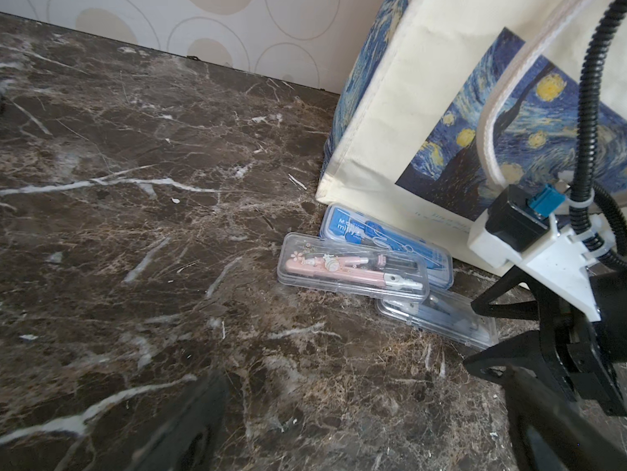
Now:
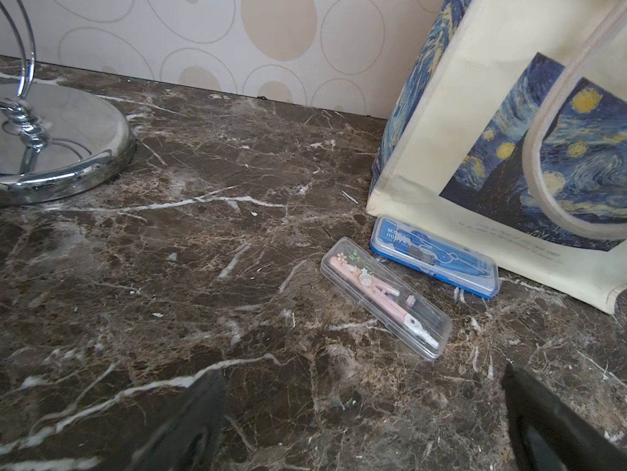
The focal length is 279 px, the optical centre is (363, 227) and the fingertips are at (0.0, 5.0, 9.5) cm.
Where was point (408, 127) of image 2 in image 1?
[361, 104]
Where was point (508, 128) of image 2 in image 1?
[469, 113]
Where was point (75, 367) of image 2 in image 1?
out of view
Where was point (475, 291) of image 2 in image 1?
[430, 283]
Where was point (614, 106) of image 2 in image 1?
[576, 95]
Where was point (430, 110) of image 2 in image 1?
[386, 86]
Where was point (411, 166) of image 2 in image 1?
[364, 150]
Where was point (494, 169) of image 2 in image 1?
[453, 157]
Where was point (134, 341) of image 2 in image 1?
out of view
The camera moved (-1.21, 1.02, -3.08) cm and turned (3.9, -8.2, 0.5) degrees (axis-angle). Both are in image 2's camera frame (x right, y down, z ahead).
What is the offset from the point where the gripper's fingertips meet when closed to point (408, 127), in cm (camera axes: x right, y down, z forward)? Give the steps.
Same point in image 1: (361, 104)
Lens distortion: small
Corrected for the turn = (361, 104) rotated by (-3.9, 8.2, -0.5) degrees = (400, 125)
Shift in x = 400 − 408 = -8 px, too small to triangulate
Estimated depth ≈ 26.2 cm
Right of the camera ≈ 4.2 cm
Down from the camera ≈ -8.8 cm
Offset = (right, down, depth) − fingertips = (4.2, -8.8, 26.2) − (0.0, 5.0, 9.5) = (4.2, -13.8, 16.7) cm
Between the fingers? no
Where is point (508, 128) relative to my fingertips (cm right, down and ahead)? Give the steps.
Same point in image 1: (469, 113)
Lens distortion: small
Corrected for the turn = (469, 113) rotated by (-3.9, 8.2, -0.5) degrees = (513, 127)
Shift in x = 513 − 508 = 5 px, too small to triangulate
Estimated depth ≈ 24.9 cm
Right of the camera ≈ 13.0 cm
Down from the camera ≈ -8.2 cm
Offset = (right, down, depth) − fingertips = (13.0, -8.2, 24.9) − (0.0, 5.0, 9.5) = (13.0, -13.2, 15.4) cm
Between the fingers? no
